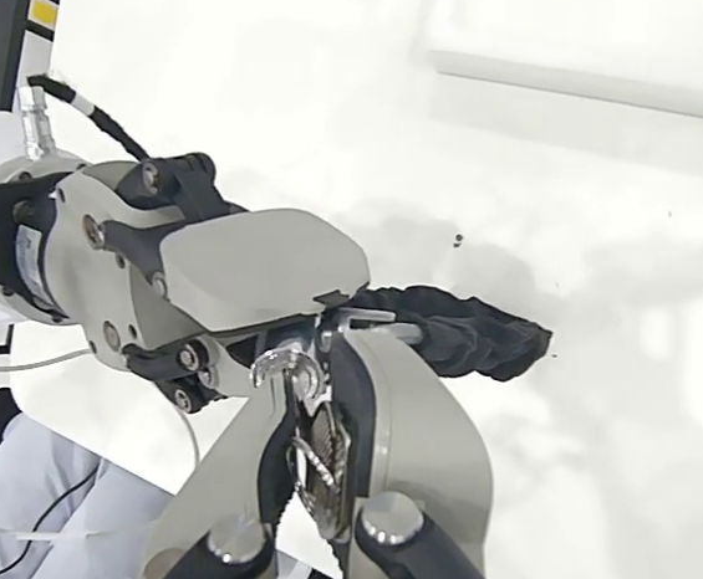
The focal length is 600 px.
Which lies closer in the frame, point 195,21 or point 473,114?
point 473,114

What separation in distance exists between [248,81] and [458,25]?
0.654 ft

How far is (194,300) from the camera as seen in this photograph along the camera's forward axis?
0.497 ft

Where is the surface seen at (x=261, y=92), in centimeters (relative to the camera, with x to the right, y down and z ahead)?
(-7.9, -16.4, 52.3)

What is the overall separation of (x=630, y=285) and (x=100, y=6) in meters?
0.556

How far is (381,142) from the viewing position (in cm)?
47.3

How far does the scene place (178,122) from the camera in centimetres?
56.2

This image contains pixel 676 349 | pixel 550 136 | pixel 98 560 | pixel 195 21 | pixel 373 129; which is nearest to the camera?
pixel 676 349

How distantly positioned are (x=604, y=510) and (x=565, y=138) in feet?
0.828

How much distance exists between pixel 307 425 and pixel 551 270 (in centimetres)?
32.5

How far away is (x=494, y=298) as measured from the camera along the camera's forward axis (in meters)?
0.428

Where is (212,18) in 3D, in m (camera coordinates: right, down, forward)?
(-0.125, -0.237, 0.550)

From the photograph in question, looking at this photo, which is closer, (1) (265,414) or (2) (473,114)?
(1) (265,414)

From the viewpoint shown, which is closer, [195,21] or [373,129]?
[373,129]

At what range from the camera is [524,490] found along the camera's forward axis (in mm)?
410

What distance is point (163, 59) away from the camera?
0.572 meters

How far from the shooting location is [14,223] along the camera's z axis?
23.6 cm

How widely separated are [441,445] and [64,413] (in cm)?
62.5

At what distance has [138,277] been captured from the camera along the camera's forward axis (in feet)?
0.646

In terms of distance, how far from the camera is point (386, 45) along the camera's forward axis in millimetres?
476

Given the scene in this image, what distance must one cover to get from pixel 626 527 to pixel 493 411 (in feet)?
0.386

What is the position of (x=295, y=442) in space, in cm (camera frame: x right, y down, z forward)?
(-1.2, 3.1, 11.6)

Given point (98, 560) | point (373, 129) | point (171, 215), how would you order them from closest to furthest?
point (171, 215) < point (373, 129) < point (98, 560)
